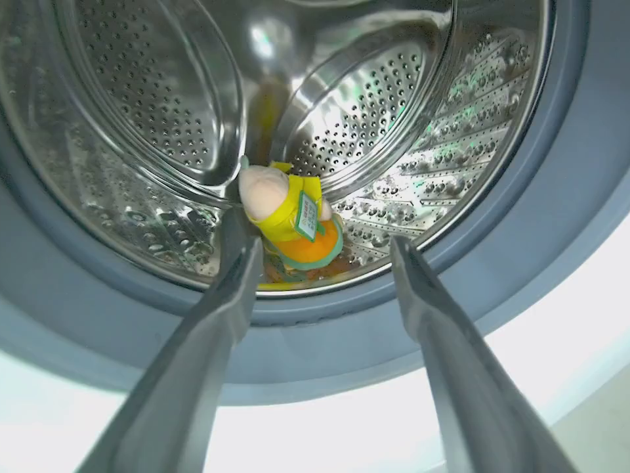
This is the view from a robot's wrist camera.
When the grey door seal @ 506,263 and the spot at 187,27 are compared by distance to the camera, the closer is the grey door seal @ 506,263.
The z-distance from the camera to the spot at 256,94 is 18.4 inches.
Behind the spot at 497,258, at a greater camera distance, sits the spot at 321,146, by 12.3 inches.
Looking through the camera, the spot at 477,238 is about 9.3 inches away.
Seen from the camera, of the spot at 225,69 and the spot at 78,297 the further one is the spot at 225,69.
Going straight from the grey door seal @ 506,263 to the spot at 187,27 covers 17.5 inches.
